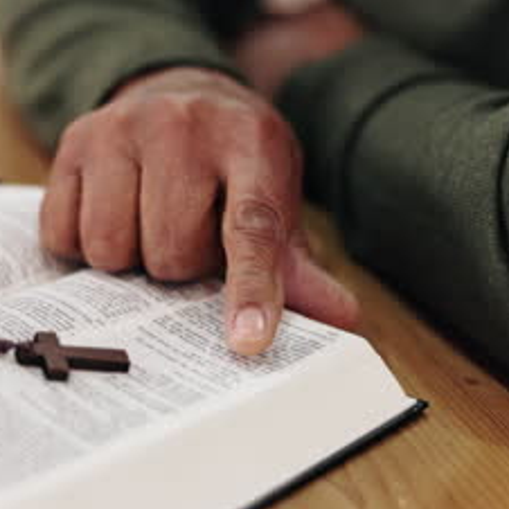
Question: What's the end-to-end length of the wooden cross pendant at (68, 356)? Use mm. Answer in JSON.
Answer: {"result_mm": 42}

Question: Give me the depth of the wooden cross pendant at (68, 356). Use mm. Answer in JSON.
Answer: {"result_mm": 678}

